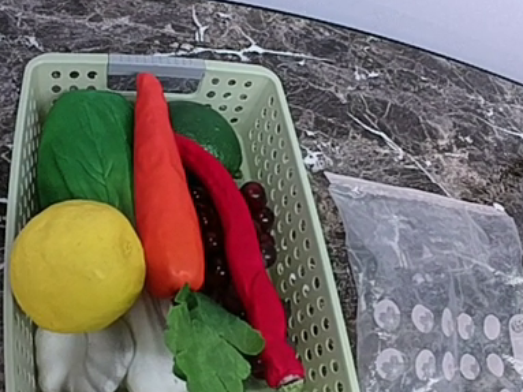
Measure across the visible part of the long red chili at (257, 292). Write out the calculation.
Real size ~ 2.2 cm
Opposite edges: (241, 298), (274, 286)
Size in pixels = sqrt((274 - 241)**2 + (298 - 286)**2) = 35 px
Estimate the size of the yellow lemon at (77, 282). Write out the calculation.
Real size ~ 7.0 cm
Opposite edges: (77, 201), (77, 331)
Size in pixels = 331 - 201 = 130 px
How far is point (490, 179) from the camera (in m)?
0.56
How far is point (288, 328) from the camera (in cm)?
35.8
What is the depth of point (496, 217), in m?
0.52
